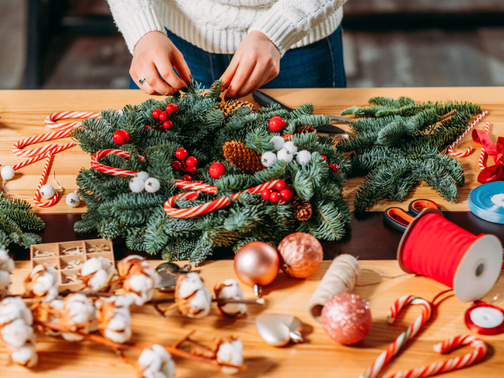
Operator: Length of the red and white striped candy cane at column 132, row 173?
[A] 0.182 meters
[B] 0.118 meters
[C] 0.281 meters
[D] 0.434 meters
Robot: A
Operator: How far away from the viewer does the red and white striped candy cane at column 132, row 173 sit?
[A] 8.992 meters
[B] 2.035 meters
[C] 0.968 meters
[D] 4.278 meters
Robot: C
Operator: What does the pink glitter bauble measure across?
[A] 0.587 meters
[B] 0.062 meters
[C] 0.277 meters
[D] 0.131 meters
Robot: B
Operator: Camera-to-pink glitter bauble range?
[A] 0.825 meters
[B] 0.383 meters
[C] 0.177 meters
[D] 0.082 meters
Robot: A
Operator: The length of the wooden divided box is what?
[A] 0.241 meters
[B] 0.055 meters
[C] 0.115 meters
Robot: C
